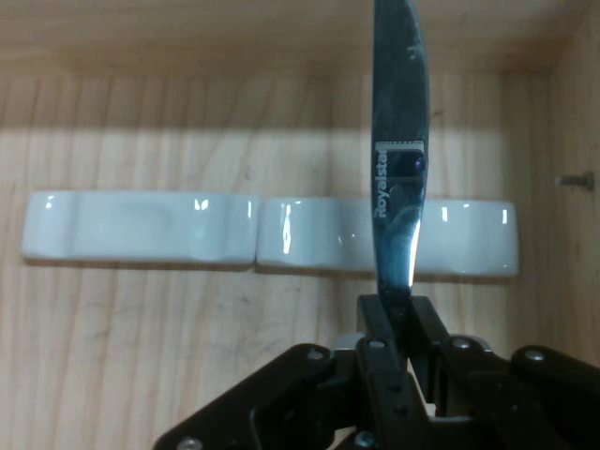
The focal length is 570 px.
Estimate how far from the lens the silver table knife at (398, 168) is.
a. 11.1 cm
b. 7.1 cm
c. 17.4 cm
c. 17.4 cm
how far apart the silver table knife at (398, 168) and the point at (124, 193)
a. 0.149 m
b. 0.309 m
a. 0.149 m
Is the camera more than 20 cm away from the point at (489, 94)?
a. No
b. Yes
b. Yes
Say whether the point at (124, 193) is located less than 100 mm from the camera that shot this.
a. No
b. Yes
a. No
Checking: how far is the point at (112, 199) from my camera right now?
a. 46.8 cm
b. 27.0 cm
b. 27.0 cm
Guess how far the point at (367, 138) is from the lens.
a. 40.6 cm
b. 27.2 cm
b. 27.2 cm
